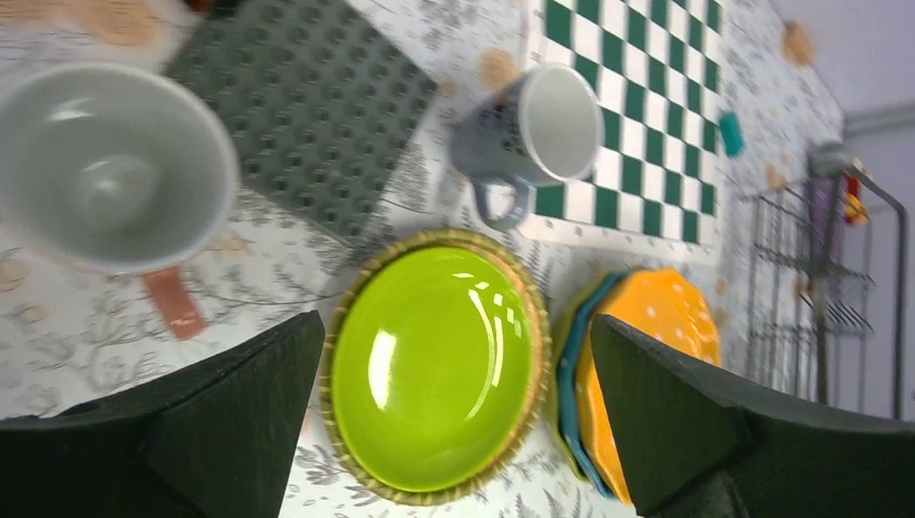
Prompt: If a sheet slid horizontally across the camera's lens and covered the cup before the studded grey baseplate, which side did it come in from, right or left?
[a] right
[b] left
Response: a

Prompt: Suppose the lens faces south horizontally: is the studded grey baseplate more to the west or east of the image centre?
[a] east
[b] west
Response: a

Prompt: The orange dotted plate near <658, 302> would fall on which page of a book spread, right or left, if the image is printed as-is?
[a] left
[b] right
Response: b

